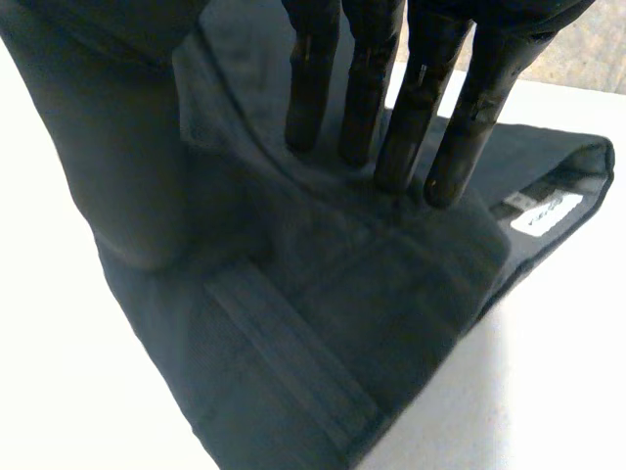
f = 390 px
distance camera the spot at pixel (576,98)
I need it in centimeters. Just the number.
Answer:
55.8
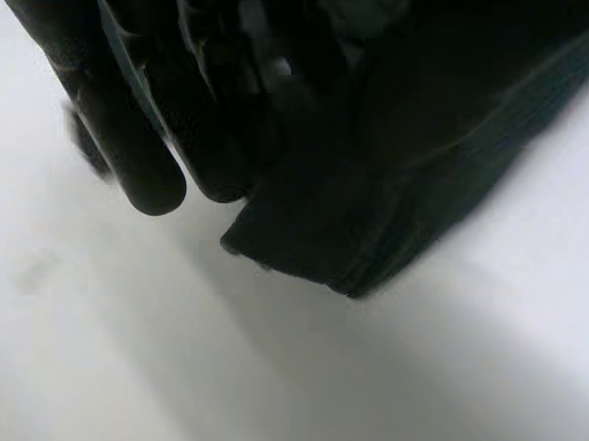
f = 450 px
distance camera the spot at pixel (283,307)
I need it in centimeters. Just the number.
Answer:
20.0
